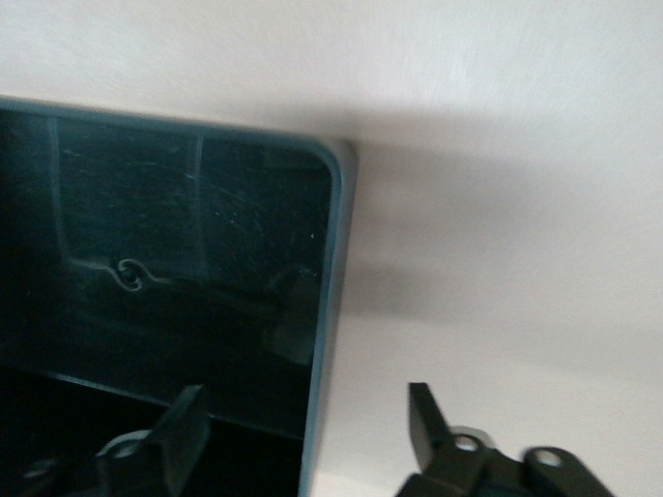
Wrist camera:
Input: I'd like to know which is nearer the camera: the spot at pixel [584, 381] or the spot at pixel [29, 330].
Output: the spot at pixel [584, 381]
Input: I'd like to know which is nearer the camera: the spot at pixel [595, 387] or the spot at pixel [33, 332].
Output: the spot at pixel [595, 387]
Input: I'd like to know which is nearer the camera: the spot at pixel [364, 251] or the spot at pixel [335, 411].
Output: the spot at pixel [364, 251]
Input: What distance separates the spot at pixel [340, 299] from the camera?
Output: ~10 inches
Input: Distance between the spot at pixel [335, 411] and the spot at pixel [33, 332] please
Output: ~9 inches
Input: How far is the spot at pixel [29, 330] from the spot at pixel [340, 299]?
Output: ~9 inches
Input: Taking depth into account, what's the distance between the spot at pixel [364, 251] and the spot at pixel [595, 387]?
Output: ~7 inches
